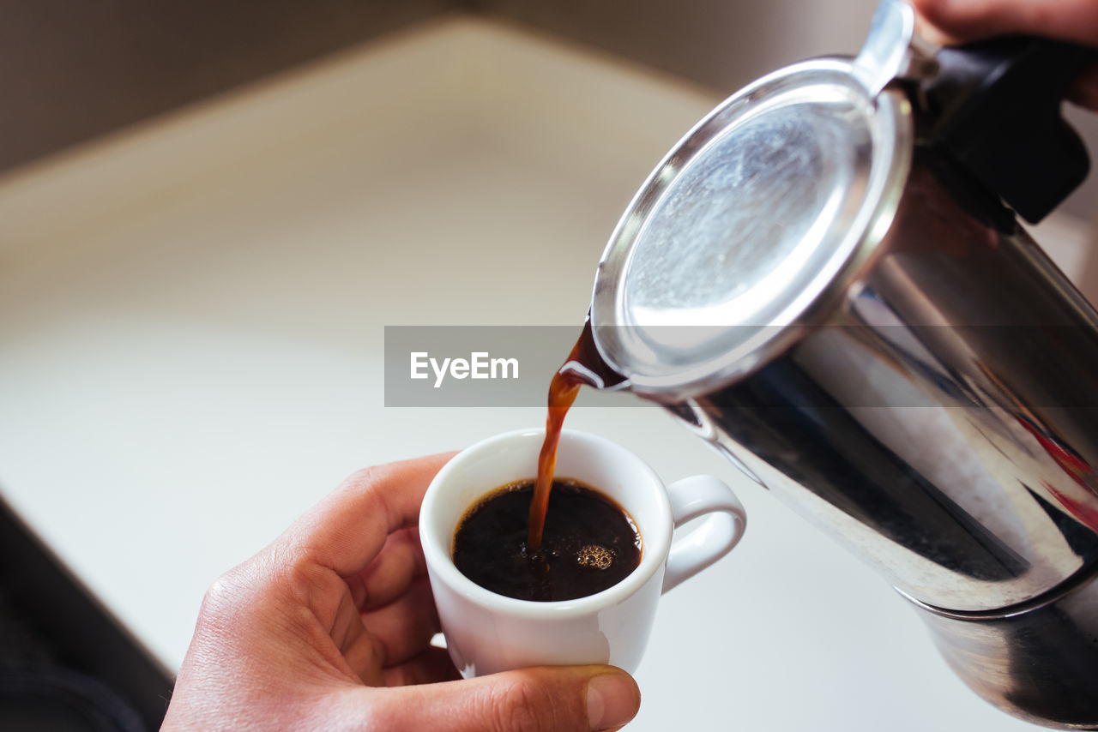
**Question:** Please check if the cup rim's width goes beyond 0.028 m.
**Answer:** Yes

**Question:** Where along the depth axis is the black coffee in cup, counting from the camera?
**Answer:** 0.364 m

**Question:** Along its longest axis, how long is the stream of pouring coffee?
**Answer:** 0.061 m

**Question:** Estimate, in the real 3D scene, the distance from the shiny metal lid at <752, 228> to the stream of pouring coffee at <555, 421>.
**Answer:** 0.088 m

